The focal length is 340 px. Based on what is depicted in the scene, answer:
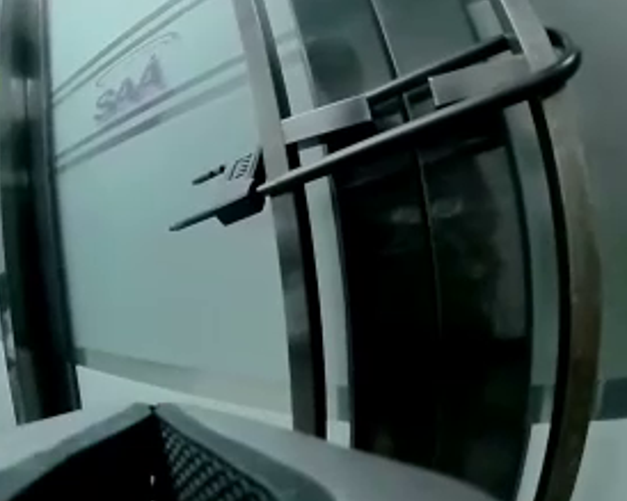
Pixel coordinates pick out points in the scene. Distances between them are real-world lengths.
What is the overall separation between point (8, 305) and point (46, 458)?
0.831m

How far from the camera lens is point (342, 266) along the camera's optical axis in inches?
16.32

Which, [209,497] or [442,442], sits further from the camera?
[442,442]

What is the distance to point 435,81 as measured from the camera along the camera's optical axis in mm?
281

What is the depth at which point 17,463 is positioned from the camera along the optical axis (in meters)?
0.050

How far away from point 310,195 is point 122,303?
401 millimetres

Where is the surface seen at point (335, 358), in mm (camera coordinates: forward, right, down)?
(444, 31, 131)

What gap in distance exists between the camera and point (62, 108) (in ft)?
1.971

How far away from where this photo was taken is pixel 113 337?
58.2 cm

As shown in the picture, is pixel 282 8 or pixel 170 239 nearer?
pixel 282 8

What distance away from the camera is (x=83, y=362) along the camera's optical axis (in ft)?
2.048

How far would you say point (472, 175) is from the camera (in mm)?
365

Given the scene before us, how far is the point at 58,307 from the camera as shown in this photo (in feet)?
2.069

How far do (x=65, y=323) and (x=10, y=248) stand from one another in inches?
9.31

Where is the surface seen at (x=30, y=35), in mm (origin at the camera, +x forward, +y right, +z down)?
(621, -703, -613)

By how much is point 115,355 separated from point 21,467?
639mm

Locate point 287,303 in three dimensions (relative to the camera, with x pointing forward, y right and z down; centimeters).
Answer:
(34.9, -2.4, 5.2)

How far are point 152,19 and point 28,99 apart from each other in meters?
0.465

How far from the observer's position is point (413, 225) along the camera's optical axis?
386 millimetres

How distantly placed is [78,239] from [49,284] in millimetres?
162

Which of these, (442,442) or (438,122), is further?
(442,442)

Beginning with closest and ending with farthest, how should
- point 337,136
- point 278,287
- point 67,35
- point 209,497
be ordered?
point 209,497 < point 337,136 < point 278,287 < point 67,35

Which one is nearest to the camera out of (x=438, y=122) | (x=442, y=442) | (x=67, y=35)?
(x=438, y=122)
